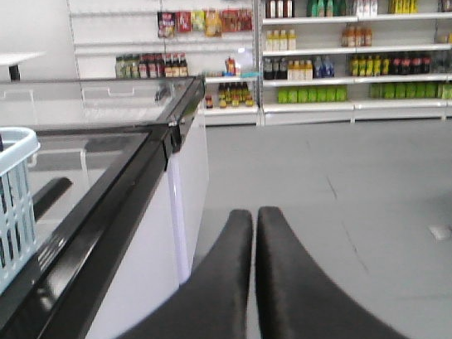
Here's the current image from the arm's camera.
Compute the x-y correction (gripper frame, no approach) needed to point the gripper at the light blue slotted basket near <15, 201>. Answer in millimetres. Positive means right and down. (-249, 157)
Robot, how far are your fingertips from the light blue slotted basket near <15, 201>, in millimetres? 408
